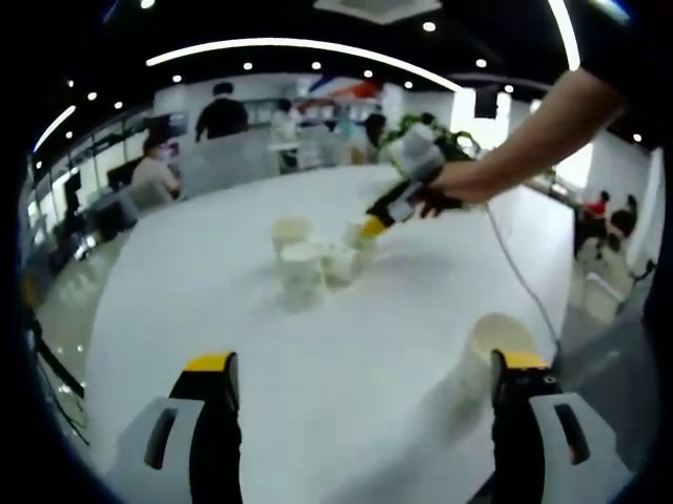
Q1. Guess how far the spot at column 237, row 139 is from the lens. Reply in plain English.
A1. I'd say 33.2 in.

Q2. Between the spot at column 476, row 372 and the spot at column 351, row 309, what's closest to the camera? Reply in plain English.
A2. Closer: the spot at column 476, row 372

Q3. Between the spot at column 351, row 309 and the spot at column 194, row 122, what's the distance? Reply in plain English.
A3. Roughly 196.4 in in a straight line.

